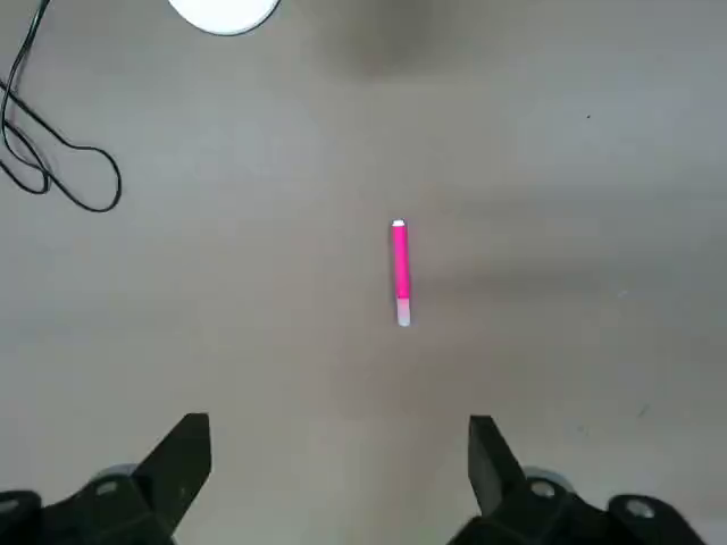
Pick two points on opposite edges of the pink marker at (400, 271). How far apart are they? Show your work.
True size ≈ 13.5 cm
Opposite edges: (398, 219), (404, 326)
Apparent size = √((404 − 398)² + (326 − 219)²) = 107 px
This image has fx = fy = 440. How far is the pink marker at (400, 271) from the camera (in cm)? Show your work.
Depth = focal length × true size / apparent size = 440 × 13.5 / 107 = 55.5 cm
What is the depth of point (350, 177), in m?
0.53
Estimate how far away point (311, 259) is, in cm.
55.1
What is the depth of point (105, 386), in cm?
59.4
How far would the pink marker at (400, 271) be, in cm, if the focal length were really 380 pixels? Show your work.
Depth = focal length × true size / apparent size = 380 × 13.5 / 107 = 47.9 cm
